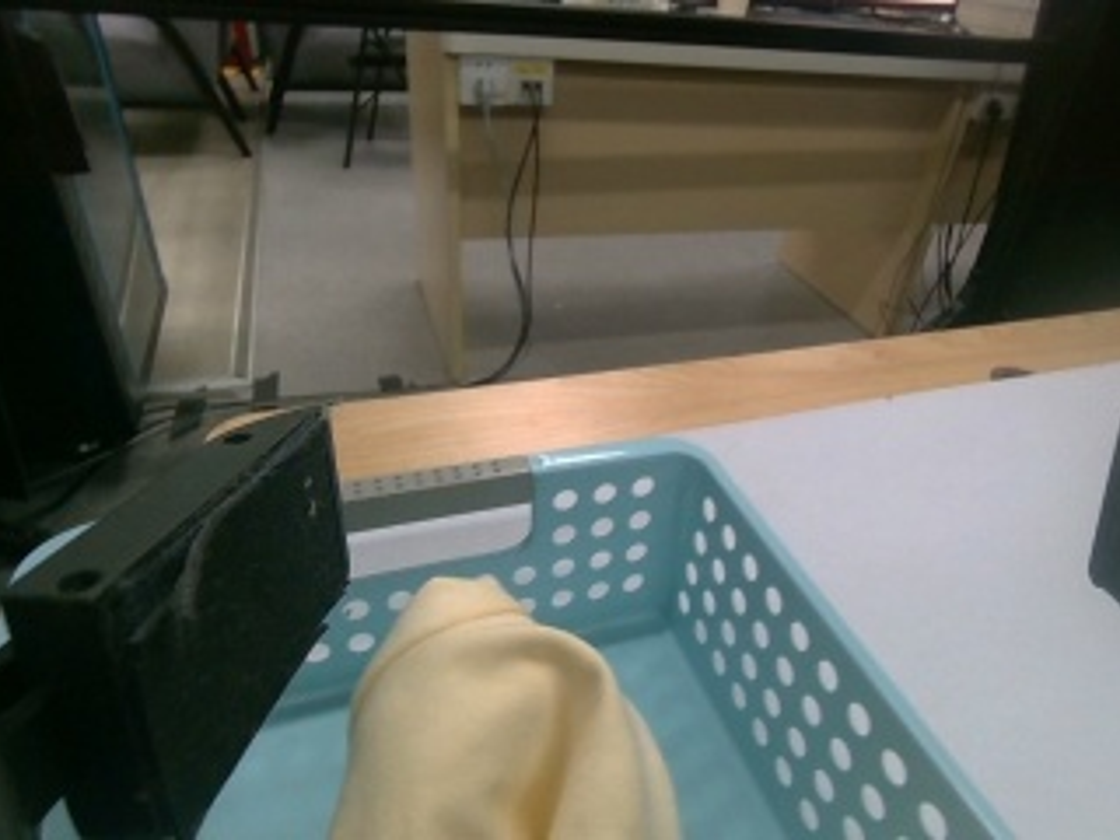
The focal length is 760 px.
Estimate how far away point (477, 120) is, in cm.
141.5
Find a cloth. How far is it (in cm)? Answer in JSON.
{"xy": [498, 726], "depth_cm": 16.1}
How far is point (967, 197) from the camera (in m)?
1.902
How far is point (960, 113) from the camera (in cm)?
177.1
